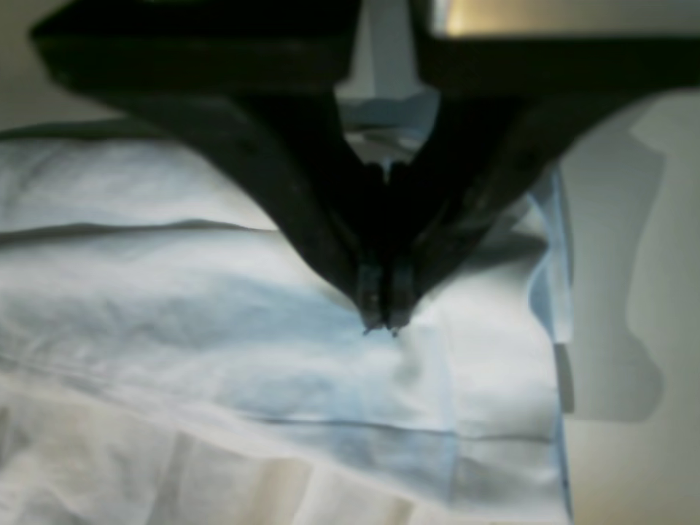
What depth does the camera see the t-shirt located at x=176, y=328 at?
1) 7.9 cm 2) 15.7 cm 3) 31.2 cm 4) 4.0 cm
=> 2
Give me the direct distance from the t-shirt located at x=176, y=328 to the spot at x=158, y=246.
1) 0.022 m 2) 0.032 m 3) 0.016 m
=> 2
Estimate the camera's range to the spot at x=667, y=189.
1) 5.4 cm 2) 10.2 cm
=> 2
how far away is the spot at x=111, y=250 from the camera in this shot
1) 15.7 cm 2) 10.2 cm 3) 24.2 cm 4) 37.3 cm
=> 1
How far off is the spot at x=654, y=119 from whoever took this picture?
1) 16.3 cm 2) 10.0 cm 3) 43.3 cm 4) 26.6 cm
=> 2
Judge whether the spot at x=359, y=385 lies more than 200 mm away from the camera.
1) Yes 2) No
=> 2
